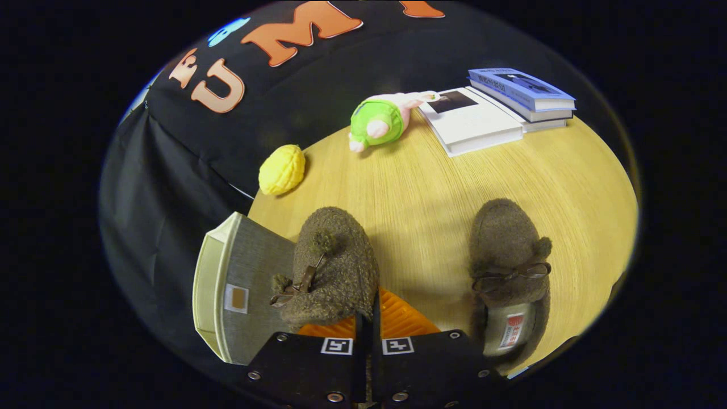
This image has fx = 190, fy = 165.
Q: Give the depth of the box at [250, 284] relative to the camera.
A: Approximately 7.3 in
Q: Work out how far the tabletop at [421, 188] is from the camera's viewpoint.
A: Approximately 12.0 in
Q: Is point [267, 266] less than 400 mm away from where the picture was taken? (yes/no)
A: Yes
